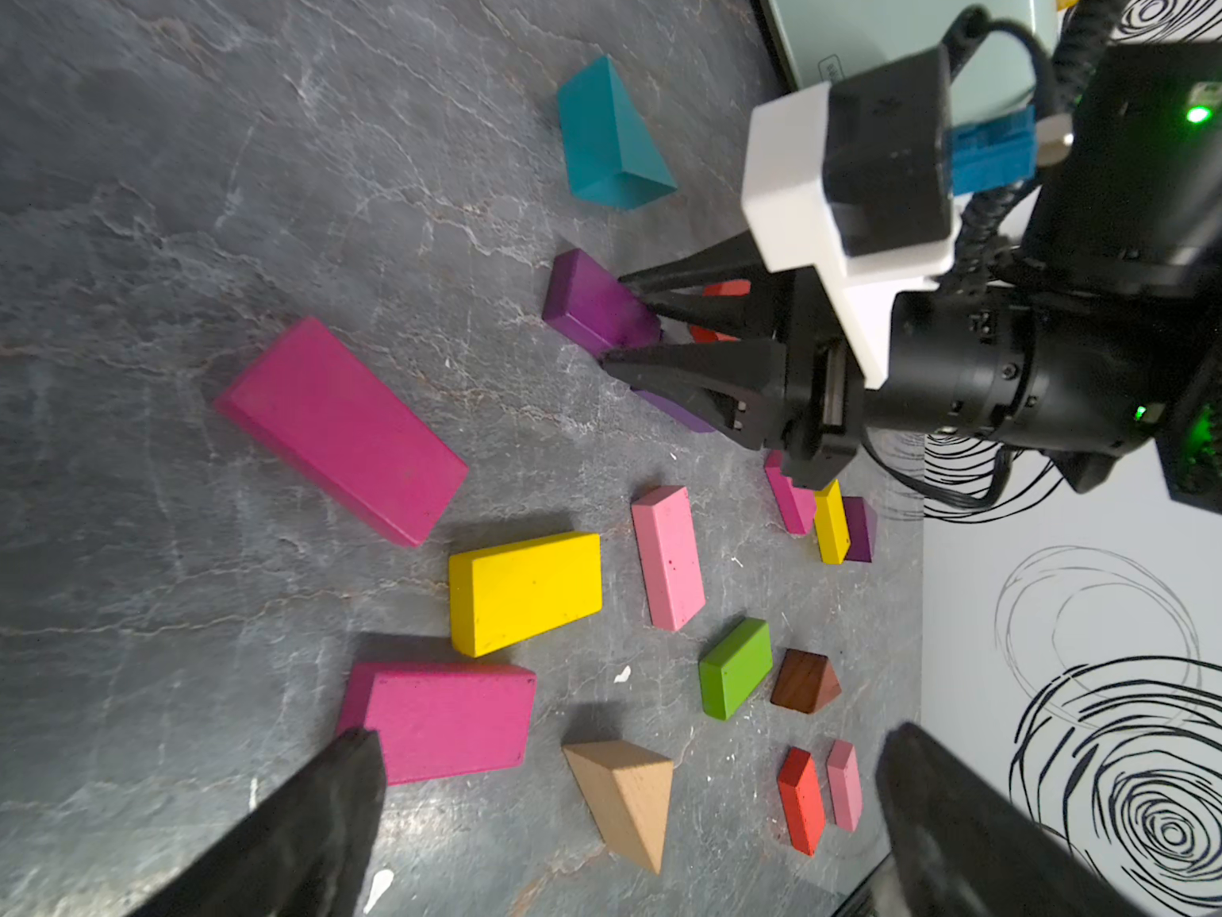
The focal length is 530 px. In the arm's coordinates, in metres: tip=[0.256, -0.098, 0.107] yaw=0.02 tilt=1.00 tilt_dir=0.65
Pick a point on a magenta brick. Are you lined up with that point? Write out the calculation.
Magenta brick: pixel (307, 398)
Where the gripper would land, going straight down: (360, 641)
Error right in the image ≈ -0.022 m
Error up in the image ≈ 0.064 m
Image right, in the arm's axes = (cos(yaw), sin(yaw)) = (cos(0.02), sin(0.02)) = (1.000, 0.020)
Image up, in the arm's axes = (-sin(yaw), cos(yaw)) = (-0.020, 1.000)
Move = error right * image right + error up * image up = -0.022 * (1.000, 0.020) + 0.064 * (-0.020, 1.000) = (-0.023, 0.064) m
Target = tip + move = (0.256, -0.098) + (-0.023, 0.064) = (0.233, -0.034) m
Distance to move = sqrt((-0.023)^2 + 0.064^2) = 0.068 m
Lined up (within 0.02 m)? 0.068 >= 0.02, so no
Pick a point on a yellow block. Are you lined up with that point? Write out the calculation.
Yellow block: pixel (524, 587)
Where the gripper would land, going straight down: (360, 641)
Error right in the image ≈ 0.049 m
Error up in the image ≈ 0.009 m
Image right, in the arm's axes = (cos(yaw), sin(yaw)) = (cos(0.02), sin(0.02)) = (1.000, 0.020)
Image up, in the arm's axes = (-sin(yaw), cos(yaw)) = (-0.020, 1.000)
Move = error right * image right + error up * image up = 0.049 * (1.000, 0.020) + 0.009 * (-0.020, 1.000) = (0.049, 0.010) m
Target = tip + move = (0.256, -0.098) + (0.049, 0.010) = (0.305, -0.088) m
Distance to move = sqrt(0.049^2 + 0.010^2) = 0.050 m
Lined up (within 0.02 m)? 0.050 >= 0.02, so no
